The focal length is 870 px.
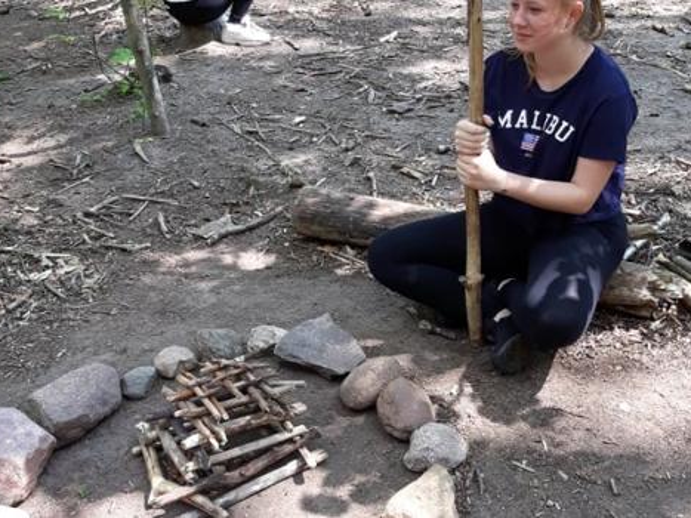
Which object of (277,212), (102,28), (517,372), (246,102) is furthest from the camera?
(102,28)

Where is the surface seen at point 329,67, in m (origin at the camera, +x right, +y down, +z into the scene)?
(-0.12, -1.43, 6.55)

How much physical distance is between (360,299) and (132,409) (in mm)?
1118

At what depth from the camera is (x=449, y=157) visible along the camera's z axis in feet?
16.9

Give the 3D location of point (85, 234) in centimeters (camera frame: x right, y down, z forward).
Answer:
(-133, -12, 449)

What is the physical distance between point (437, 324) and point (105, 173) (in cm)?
247

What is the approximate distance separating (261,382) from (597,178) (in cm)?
136

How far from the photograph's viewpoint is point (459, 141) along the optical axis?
2.92m

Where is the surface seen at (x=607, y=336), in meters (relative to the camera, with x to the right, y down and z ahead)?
(1.03, 0.31, 3.42)

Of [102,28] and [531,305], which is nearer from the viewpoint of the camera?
[531,305]

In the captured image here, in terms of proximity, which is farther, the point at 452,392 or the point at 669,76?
the point at 669,76

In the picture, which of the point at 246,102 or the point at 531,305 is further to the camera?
the point at 246,102

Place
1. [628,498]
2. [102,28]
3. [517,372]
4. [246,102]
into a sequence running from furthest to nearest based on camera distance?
[102,28]
[246,102]
[517,372]
[628,498]

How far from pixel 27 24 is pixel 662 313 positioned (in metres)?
6.72

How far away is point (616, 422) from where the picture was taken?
3.00 metres

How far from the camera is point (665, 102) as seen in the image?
18.8 ft

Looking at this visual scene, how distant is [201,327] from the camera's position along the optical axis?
3.65 meters

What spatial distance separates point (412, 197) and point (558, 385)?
5.74 ft

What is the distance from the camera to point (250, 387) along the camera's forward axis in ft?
9.98

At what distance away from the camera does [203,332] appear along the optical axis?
11.3 feet

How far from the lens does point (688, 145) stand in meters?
5.05

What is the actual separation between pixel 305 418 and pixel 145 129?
303cm

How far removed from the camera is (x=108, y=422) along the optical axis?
3.09 metres
